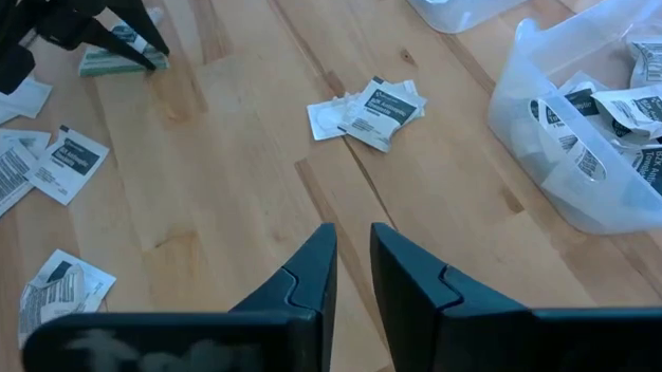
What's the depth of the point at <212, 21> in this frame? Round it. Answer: Around 13 inches.
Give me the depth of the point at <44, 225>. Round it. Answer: I'd estimate 11 inches.
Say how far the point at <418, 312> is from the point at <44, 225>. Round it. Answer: roughly 12 inches
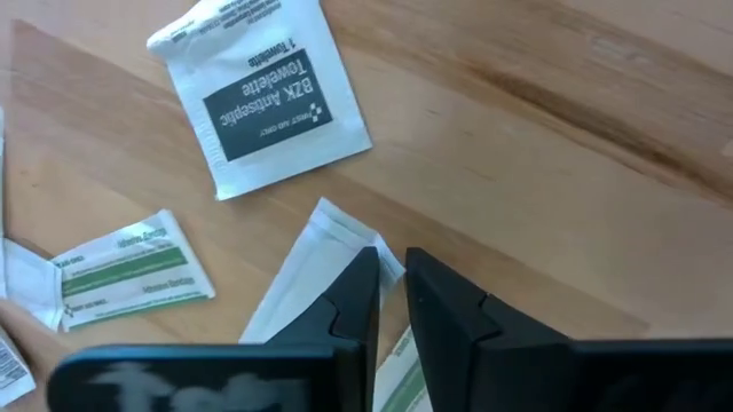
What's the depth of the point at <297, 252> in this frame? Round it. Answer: Around 5 inches.
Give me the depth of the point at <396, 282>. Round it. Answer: I'd estimate 4 inches.
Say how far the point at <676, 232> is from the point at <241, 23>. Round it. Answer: roughly 5 inches
